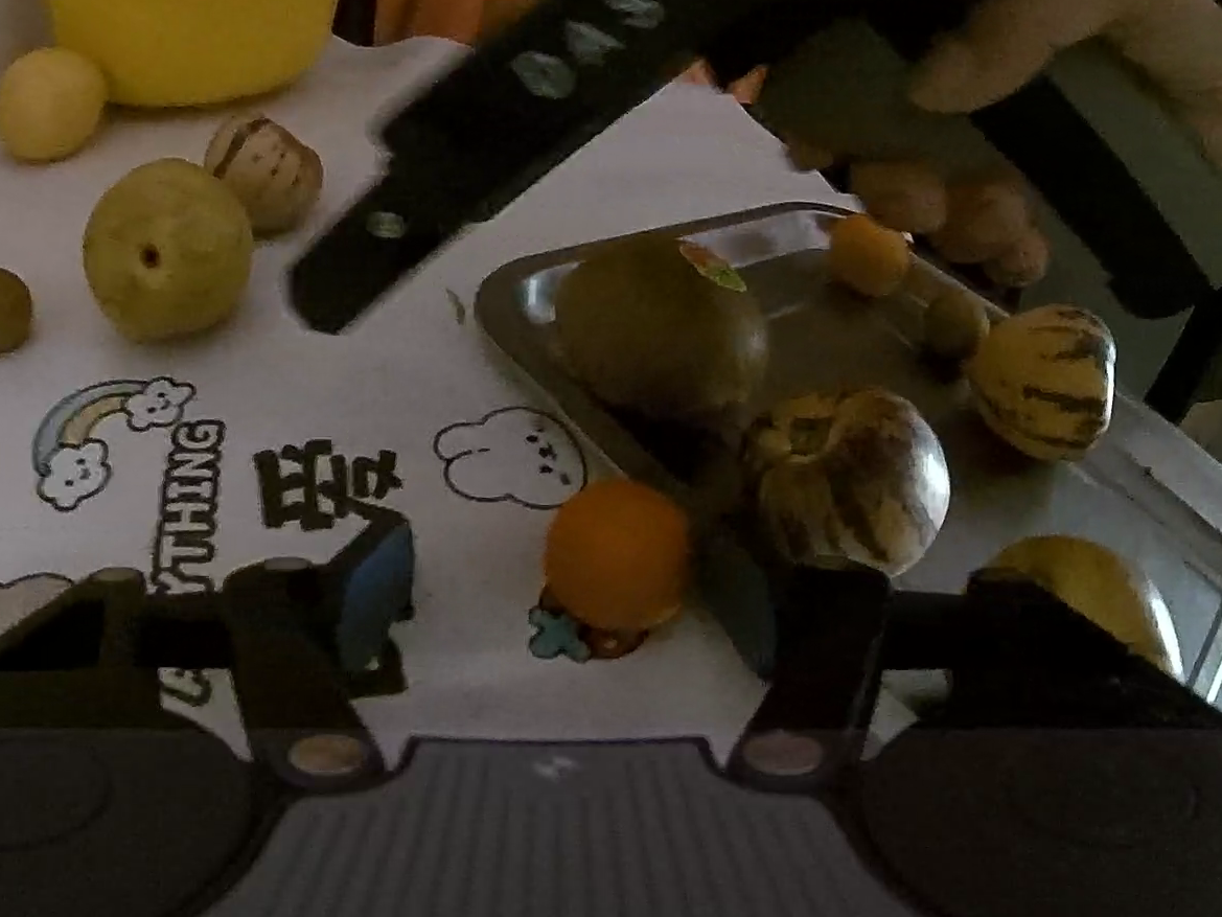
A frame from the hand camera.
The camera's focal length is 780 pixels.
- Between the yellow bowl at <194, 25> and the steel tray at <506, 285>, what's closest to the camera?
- The steel tray is nearer.
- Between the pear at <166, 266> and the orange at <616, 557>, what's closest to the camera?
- The orange is nearer.
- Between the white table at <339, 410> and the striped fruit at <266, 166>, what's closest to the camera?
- The white table is nearer.
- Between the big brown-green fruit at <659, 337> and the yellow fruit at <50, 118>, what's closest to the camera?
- The big brown-green fruit is nearer.
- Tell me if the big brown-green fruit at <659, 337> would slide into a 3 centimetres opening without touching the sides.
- No
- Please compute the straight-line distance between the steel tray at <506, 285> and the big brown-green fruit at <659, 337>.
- I get 74 millimetres.
